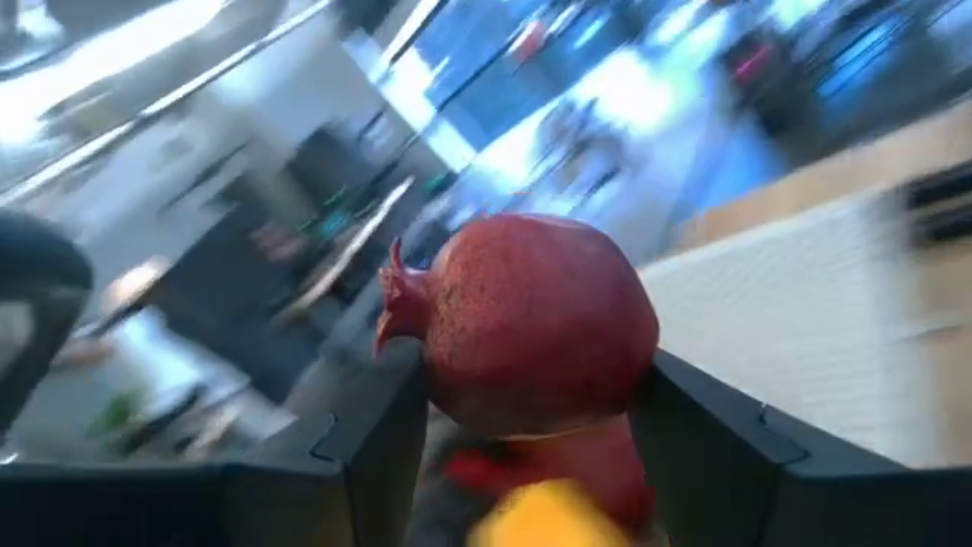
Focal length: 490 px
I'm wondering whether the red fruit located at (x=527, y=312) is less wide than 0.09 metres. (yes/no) Yes
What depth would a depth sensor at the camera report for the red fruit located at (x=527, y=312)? 0.086 metres
